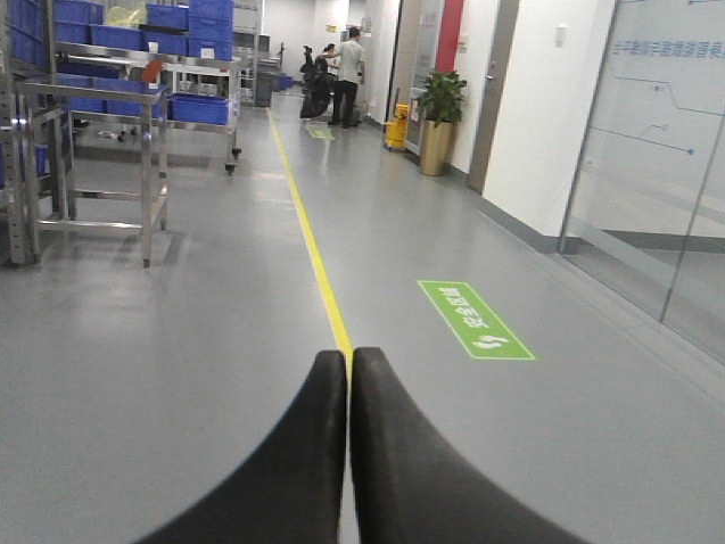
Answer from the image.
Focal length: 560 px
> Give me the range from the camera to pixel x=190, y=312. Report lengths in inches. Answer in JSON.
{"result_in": 92.6}
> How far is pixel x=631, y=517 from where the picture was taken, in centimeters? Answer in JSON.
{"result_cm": 153.9}
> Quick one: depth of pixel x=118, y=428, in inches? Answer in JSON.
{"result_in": 64.6}
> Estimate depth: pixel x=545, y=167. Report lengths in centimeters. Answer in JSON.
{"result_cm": 366.3}
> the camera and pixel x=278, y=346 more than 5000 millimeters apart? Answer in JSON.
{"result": false}
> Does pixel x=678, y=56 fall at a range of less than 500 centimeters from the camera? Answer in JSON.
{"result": true}
